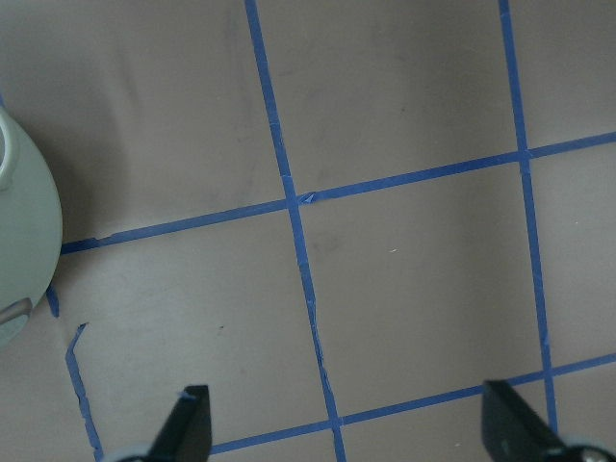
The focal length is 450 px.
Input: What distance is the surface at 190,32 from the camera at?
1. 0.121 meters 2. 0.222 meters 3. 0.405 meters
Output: 3.
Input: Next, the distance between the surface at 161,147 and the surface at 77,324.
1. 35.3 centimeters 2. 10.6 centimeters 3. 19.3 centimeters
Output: 3.
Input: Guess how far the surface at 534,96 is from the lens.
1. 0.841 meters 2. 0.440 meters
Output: 2.
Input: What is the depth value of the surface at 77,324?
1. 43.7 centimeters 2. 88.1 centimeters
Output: 1.
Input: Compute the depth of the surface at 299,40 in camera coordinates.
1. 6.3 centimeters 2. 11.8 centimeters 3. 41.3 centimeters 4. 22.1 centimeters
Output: 3.
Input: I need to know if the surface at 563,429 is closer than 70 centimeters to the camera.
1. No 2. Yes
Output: 2.
